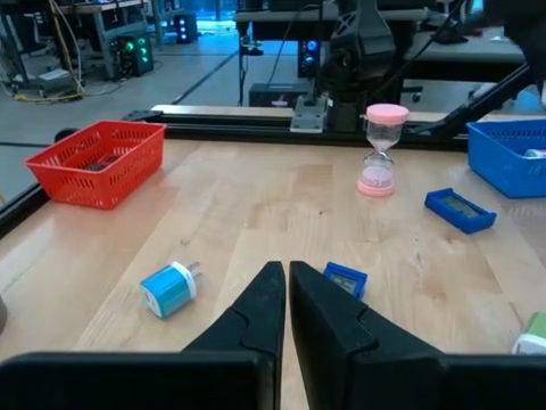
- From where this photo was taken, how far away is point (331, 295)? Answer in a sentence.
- The camera is 3.2 inches from point (331, 295).
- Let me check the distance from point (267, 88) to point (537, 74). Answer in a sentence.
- That's roughly 113.4 inches.
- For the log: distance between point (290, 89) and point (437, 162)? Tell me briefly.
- About 109.5 inches apart.
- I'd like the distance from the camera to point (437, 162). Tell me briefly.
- Looks like 20.4 inches.
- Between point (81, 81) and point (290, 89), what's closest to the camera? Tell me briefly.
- Going with point (290, 89).
